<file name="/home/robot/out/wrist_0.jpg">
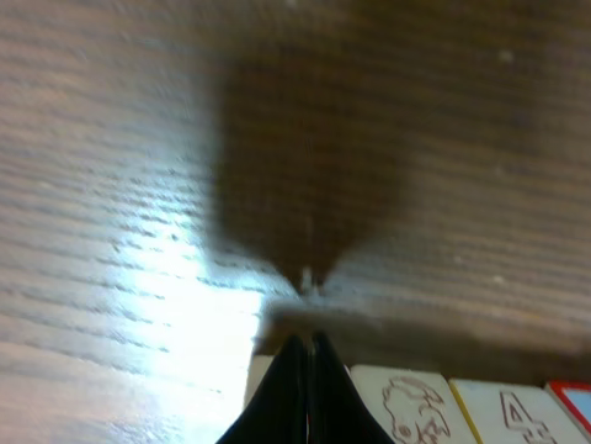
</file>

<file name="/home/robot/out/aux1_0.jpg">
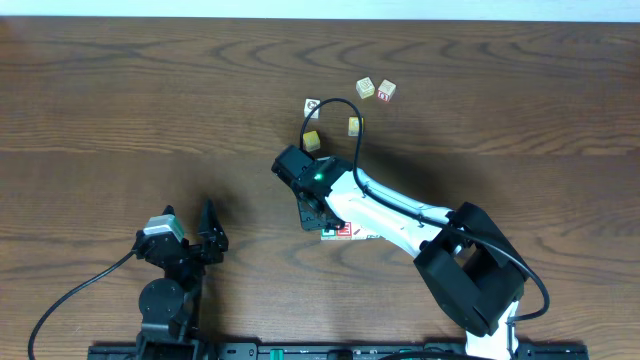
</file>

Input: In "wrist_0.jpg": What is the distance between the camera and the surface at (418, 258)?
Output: 10.8 cm
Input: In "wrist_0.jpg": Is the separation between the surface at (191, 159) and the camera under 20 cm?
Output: yes
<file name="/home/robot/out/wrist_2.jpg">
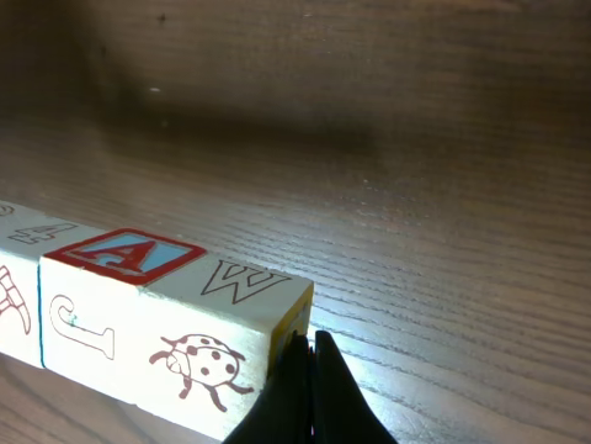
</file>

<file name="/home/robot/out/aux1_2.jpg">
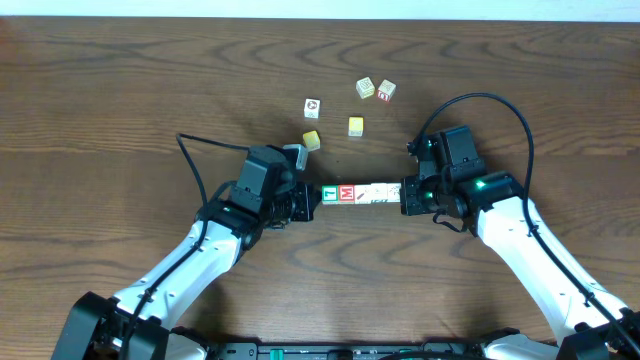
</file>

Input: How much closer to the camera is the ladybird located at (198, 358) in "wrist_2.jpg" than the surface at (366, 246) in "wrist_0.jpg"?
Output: 2.0 cm
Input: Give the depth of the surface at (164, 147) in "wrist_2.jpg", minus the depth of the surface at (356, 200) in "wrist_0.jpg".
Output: 10.2 cm
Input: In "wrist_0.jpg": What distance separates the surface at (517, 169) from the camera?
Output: 10.0 cm
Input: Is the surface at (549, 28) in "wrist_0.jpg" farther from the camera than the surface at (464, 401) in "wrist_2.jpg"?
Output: no
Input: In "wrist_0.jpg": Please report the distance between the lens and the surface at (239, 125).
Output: 9.6 cm
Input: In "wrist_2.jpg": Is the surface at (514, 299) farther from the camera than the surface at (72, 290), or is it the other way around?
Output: the surface at (514, 299)
